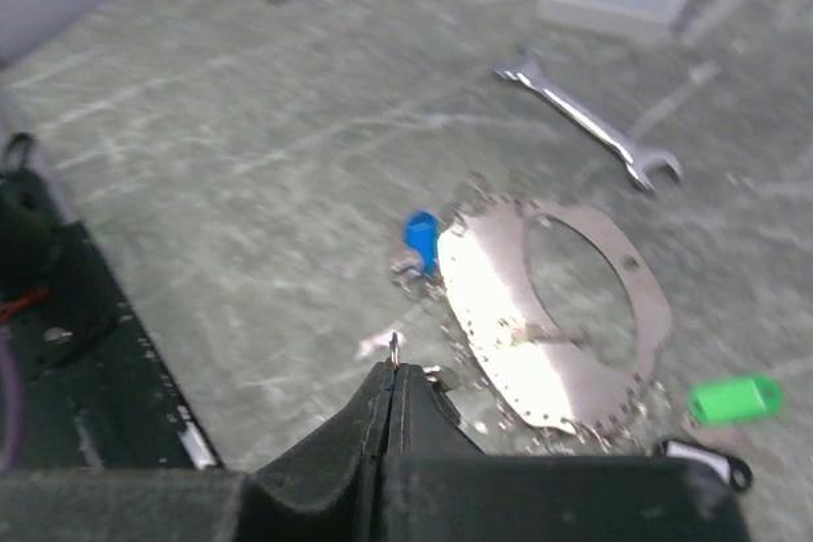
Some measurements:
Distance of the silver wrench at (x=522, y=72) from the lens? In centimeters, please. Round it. Approx. 44 centimeters
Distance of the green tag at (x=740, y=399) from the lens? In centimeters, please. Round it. Approx. 31 centimeters
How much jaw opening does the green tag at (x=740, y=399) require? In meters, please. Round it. Approx. 0.02 meters
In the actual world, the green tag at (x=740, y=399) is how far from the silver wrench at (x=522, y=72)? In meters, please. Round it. Approx. 0.28 meters
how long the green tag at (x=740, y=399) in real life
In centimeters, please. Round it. Approx. 5 centimeters
